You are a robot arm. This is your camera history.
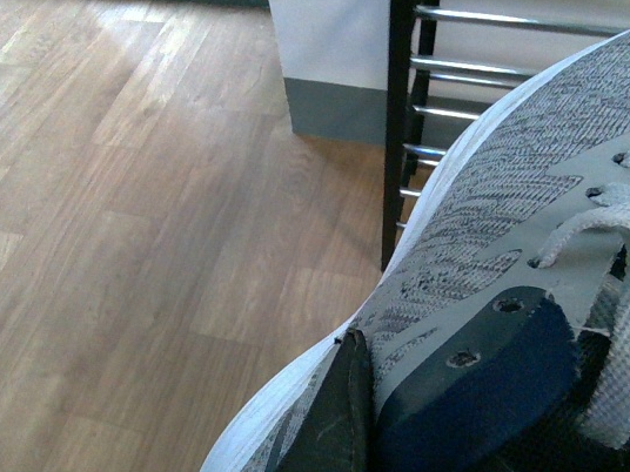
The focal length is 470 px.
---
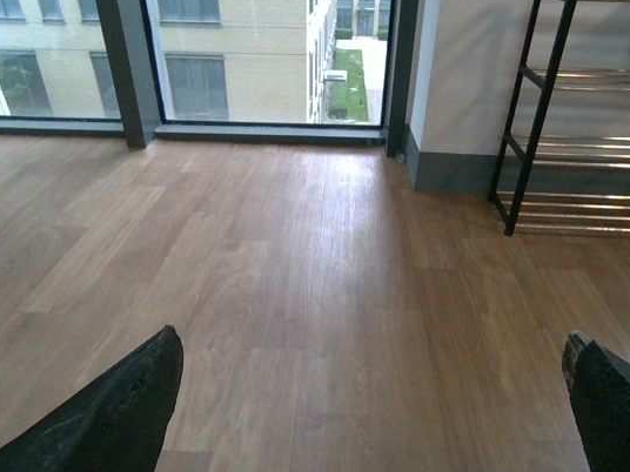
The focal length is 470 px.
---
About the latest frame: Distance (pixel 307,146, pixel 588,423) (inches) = 59.5
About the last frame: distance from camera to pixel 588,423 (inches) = 3.5
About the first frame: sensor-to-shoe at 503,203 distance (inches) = 4.6
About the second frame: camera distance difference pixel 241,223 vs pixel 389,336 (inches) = 13.2
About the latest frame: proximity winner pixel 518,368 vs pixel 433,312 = pixel 518,368
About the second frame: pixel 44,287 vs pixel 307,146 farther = pixel 307,146
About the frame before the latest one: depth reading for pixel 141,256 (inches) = 29.3
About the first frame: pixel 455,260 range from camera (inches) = 4.3
